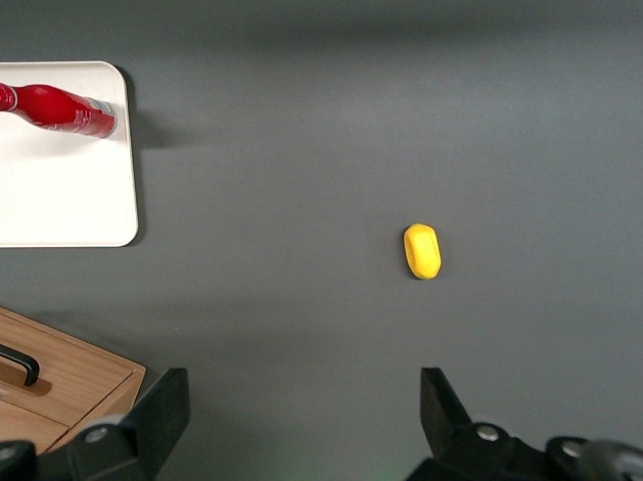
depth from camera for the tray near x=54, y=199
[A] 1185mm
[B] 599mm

B

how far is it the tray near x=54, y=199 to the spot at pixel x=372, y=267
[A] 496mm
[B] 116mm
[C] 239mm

A

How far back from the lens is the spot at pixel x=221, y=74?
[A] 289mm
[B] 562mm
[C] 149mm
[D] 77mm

B

